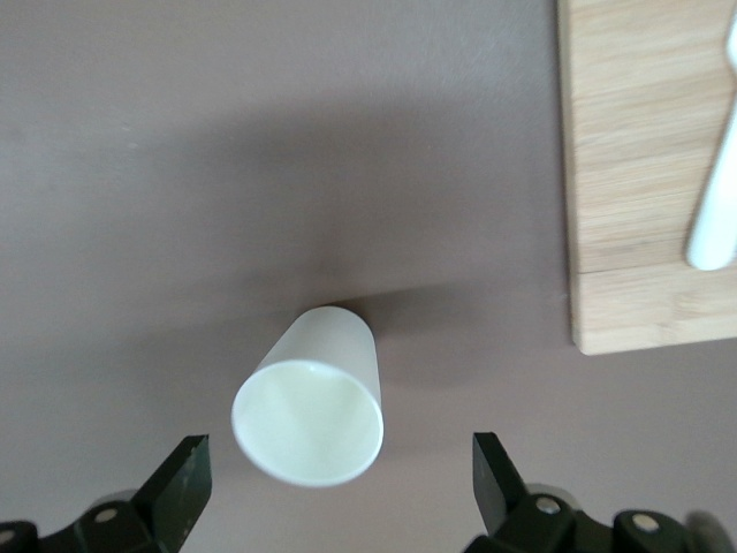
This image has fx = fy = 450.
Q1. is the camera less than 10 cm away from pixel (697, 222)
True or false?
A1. False

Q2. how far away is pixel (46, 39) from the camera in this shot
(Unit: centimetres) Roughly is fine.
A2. Around 23 cm

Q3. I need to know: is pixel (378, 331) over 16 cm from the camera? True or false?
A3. True

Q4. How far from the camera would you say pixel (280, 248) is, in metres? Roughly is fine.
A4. Around 0.27 m

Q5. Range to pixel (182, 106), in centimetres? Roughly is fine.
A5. Around 24 cm

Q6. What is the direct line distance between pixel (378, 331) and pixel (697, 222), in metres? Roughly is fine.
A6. Around 0.19 m

